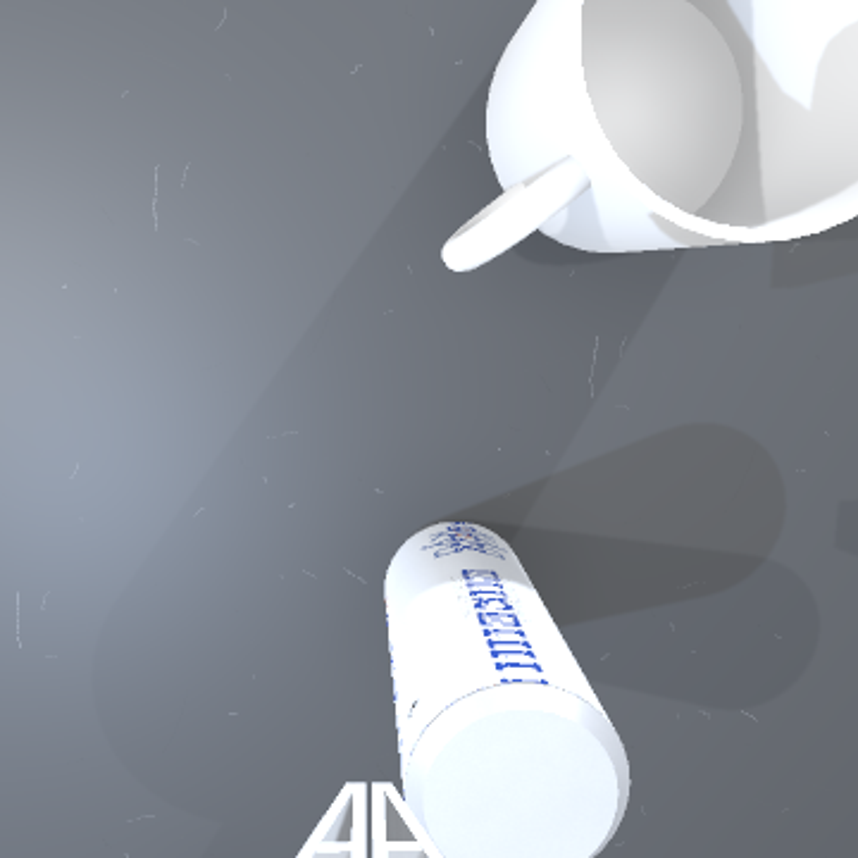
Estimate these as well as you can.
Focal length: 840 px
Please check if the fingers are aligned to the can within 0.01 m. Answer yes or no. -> No
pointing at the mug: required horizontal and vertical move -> Right: 0.120 m, up: 0.129 m
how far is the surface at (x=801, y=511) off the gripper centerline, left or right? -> Right: 0.167 m
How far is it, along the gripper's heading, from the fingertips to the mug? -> 0.199 m
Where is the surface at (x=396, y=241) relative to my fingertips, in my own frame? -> Right: 0.011 m, up: 0.087 m, forward: 0.203 m
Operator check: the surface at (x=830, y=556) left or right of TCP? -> Right
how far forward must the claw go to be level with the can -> 0.071 m
